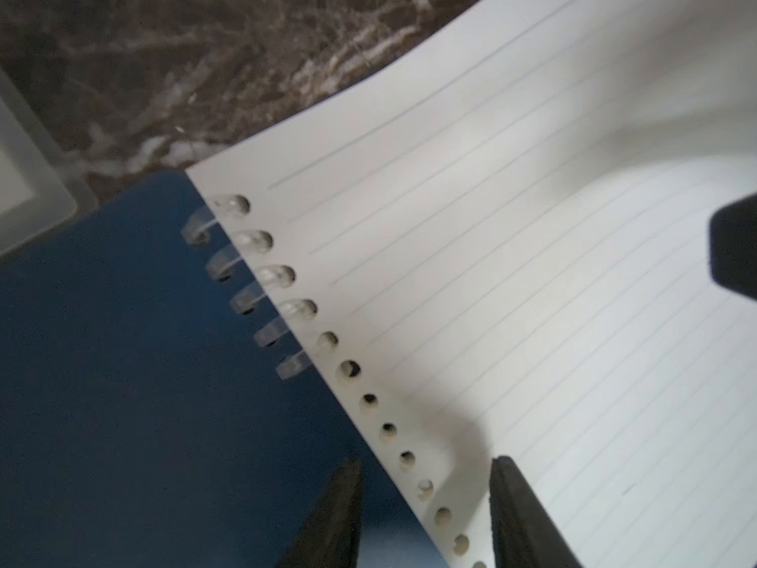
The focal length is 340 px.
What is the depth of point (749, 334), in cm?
12.8
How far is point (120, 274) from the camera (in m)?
0.086
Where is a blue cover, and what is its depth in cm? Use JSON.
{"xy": [140, 462], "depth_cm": 8.7}
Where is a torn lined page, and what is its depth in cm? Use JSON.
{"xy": [484, 205], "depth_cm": 10.0}
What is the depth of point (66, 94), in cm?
8.4
